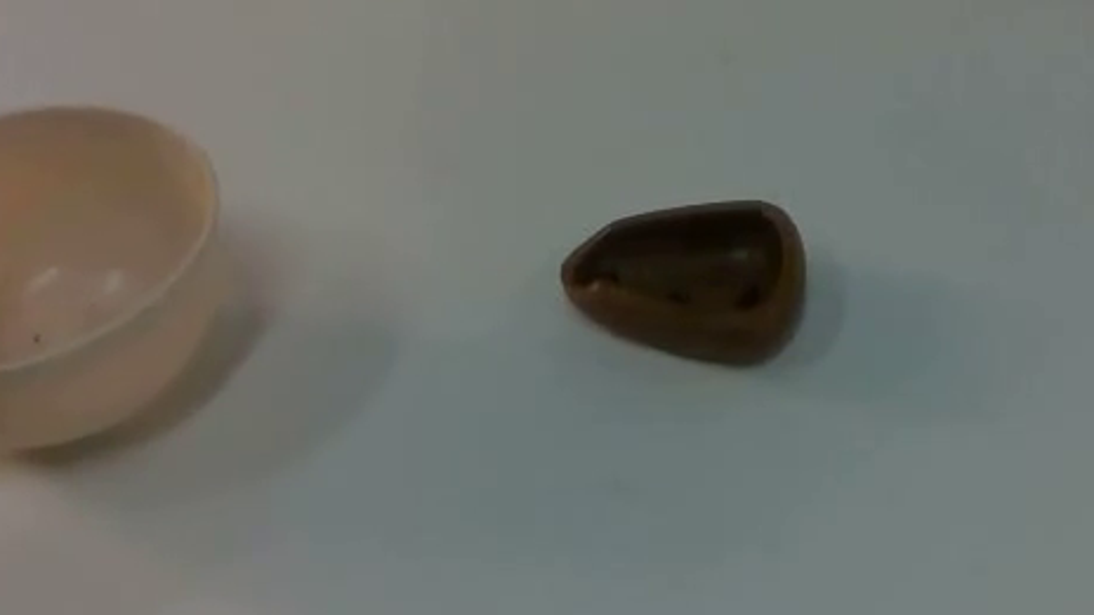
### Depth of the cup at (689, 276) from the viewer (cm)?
56.9

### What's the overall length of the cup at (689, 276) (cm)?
9.4

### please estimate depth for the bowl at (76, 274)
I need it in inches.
22.7

